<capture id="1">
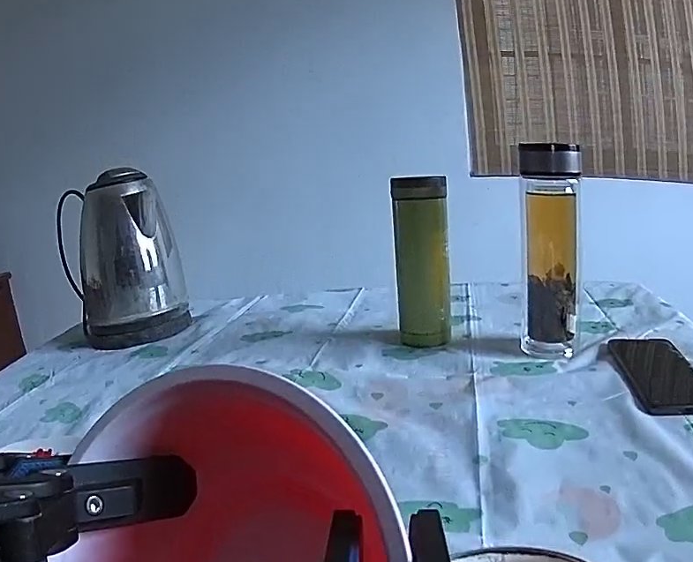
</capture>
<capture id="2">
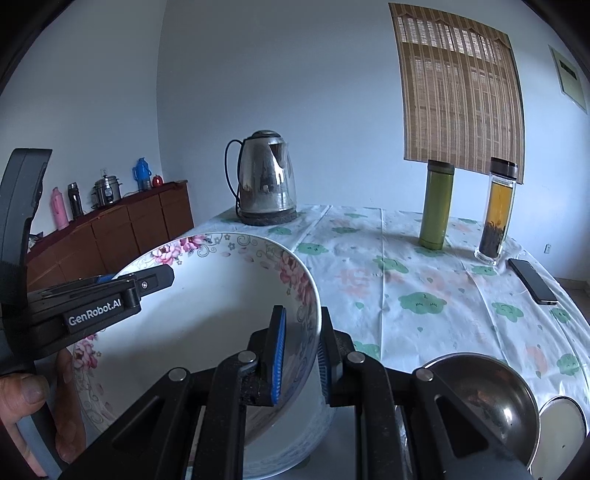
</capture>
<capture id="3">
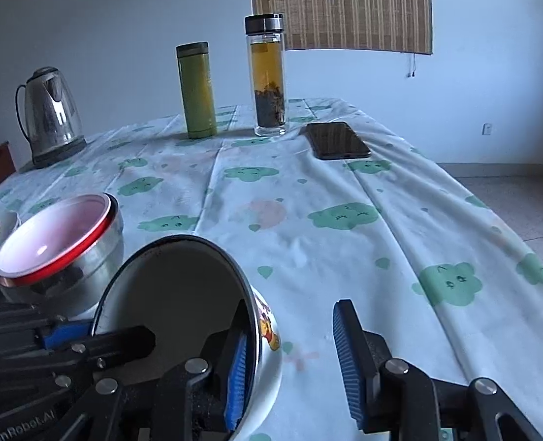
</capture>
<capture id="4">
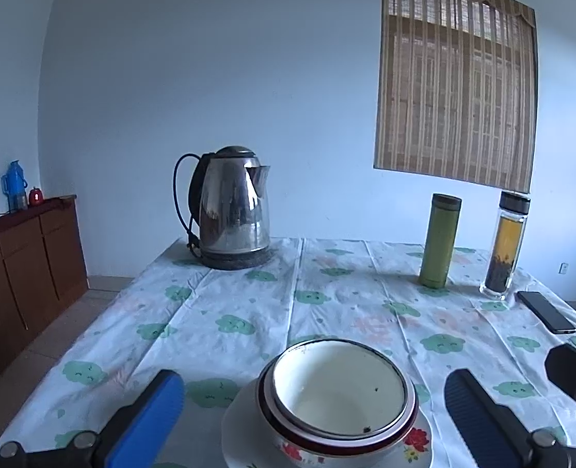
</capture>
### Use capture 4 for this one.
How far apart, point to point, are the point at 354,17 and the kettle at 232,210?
168 cm

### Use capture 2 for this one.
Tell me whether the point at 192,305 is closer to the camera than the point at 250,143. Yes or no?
yes

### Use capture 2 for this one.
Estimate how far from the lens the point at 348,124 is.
150 cm

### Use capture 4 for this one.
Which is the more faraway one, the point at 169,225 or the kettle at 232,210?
the point at 169,225

